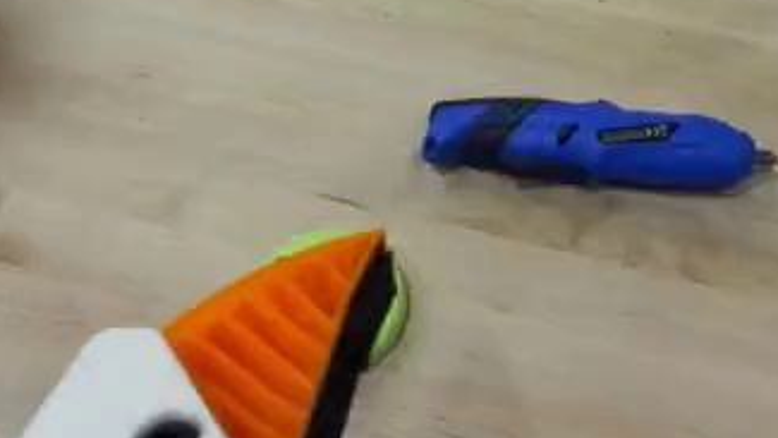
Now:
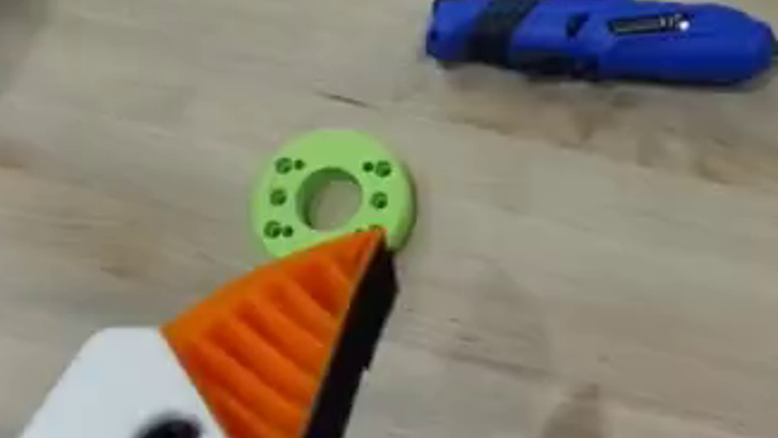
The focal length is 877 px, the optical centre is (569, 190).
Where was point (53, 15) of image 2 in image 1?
[63, 117]
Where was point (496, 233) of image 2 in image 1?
[487, 332]
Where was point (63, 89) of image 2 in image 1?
[68, 189]
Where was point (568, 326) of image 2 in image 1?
[557, 426]
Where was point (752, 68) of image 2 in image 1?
[735, 175]
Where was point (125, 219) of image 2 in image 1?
[122, 316]
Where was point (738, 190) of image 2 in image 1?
[722, 291]
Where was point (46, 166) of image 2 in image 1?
[47, 263]
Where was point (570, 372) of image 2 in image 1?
out of view
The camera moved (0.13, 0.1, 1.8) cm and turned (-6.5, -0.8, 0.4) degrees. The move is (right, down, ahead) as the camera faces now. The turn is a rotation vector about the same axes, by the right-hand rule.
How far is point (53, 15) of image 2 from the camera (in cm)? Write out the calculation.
Same point in image 1: (63, 117)
Lens distortion: small
Corrected for the turn = (63, 117) rotated by (6.5, 0.8, -0.4) degrees = (71, 20)
Disparity in x = 71 - 53 = 18 px
Pixels from centre = 71 - 569 = -498 px
Depth = (focal length * move right - pixels from centre * move ahead) / disparity = (877 * 0.13 - (-498) * 1.8) / 18 = (114.01 - (-896.4)) / 18 = 1010.41 / 18 = 56.1 cm
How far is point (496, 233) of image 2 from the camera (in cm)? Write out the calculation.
Same point in image 1: (487, 332)
Lens distortion: small
Corrected for the turn = (487, 332) rotated by (6.5, 0.8, -0.4) degrees = (501, 232)
Disparity in x = 501 - 496 = 5 px, too small to triangulate
Depth by eye ≈ 51.0 cm
